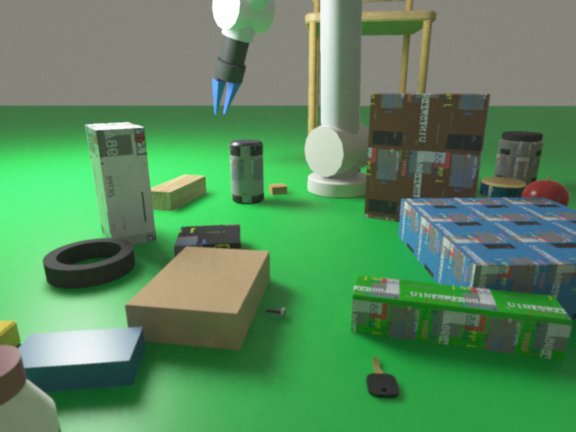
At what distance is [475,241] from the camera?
1.469ft

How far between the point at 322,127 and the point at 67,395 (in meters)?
0.656

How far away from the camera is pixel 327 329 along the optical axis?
394mm

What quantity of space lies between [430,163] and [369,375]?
42.0 cm

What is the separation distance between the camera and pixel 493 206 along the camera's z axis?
57.8 centimetres

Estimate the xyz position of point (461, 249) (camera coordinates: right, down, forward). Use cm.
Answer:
(18.3, 3.5, 42.6)

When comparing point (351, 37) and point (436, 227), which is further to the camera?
point (351, 37)

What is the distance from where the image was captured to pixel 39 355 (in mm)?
320

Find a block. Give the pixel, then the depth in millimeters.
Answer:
[278,189], 878 millimeters

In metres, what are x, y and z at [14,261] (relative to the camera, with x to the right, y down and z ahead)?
(-0.371, 0.062, 0.549)

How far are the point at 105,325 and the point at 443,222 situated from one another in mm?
406

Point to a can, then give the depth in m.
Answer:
(501,187), 0.815 m

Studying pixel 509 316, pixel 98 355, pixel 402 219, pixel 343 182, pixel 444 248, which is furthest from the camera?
pixel 343 182

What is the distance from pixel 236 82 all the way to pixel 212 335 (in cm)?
86.2

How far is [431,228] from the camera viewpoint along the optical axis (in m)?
0.498

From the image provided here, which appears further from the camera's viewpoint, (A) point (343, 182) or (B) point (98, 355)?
(A) point (343, 182)

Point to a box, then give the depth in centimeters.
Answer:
[202,298], 37.7 centimeters

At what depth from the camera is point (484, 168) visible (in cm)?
115.9

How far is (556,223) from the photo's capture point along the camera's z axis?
0.505 metres

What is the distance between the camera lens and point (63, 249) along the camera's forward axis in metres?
0.527
